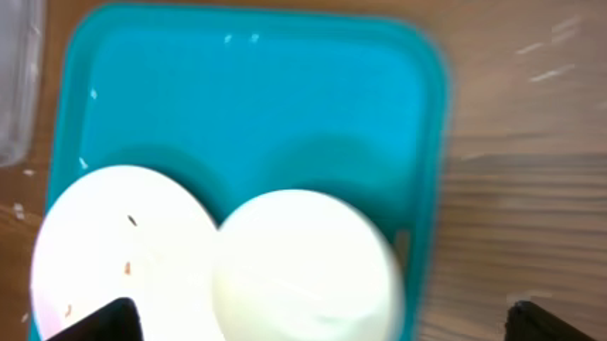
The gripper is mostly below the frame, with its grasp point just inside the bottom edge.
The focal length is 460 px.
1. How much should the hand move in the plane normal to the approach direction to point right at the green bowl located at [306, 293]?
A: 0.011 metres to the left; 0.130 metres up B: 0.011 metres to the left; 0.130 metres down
B
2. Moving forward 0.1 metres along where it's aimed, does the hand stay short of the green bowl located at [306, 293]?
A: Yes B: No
A
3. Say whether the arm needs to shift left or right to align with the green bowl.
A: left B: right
A
